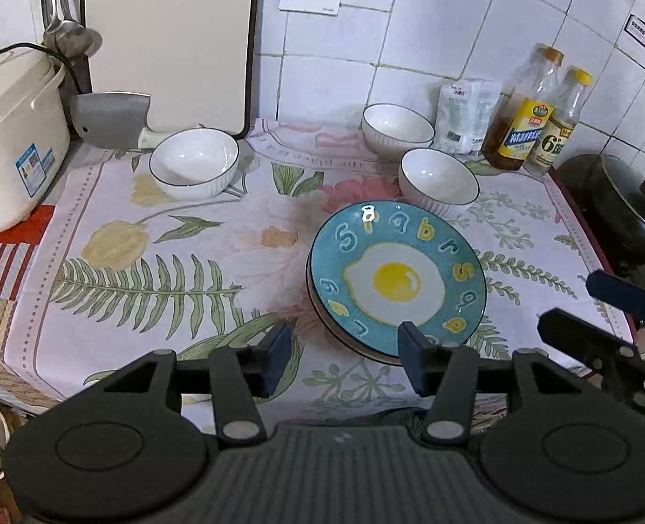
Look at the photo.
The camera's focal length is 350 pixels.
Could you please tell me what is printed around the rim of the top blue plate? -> Numbers are printed around its rim.
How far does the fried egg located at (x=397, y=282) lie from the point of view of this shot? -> ~15.4 inches
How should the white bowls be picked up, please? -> Gently, by the rim.
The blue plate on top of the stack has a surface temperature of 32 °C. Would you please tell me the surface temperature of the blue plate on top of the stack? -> 32 °C
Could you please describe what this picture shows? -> A black gripper faces a kitchen counter covered with a patterned cloth, holding white bowls, a stack of plates, two bottles and a white packet against a tiled wall.
